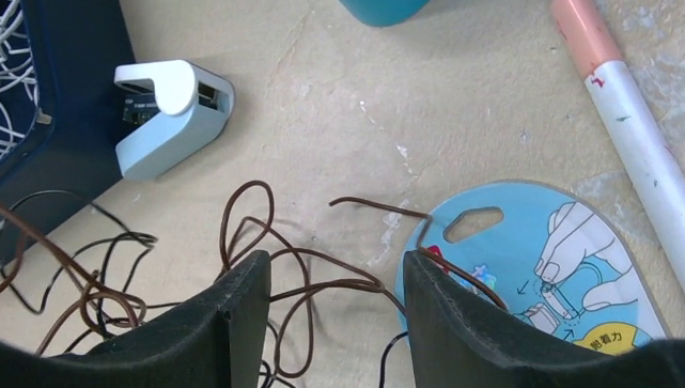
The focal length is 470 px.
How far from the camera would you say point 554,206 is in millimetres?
156

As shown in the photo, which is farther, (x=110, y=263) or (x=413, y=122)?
(x=110, y=263)

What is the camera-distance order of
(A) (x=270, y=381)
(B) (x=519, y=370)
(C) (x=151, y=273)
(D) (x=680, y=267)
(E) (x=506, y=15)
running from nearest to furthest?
(B) (x=519, y=370) < (D) (x=680, y=267) < (E) (x=506, y=15) < (A) (x=270, y=381) < (C) (x=151, y=273)

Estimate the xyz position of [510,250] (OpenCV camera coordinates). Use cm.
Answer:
(5.8, 2.0, 16.1)

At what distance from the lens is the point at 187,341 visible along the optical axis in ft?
0.246

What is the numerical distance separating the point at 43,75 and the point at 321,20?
128 millimetres

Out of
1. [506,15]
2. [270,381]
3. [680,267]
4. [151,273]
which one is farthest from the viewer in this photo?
[151,273]

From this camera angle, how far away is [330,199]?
0.653 feet

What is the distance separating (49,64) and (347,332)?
18.3 centimetres

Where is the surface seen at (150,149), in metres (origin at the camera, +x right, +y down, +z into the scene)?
(-0.092, -0.021, 0.222)

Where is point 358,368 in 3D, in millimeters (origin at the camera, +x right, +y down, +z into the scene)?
(6, 70, 183)

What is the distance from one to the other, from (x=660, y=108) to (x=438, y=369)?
11.6 cm

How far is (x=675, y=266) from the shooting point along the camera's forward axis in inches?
5.30

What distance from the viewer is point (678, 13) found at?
0.149 meters

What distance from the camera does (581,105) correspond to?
0.519 feet

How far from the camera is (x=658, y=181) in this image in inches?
5.37

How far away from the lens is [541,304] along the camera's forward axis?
154 mm

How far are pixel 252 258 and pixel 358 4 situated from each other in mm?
110

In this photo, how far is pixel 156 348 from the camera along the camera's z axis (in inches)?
2.81

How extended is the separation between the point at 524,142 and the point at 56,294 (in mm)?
279

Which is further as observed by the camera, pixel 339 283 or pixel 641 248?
pixel 339 283

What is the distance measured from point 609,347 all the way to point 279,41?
185mm
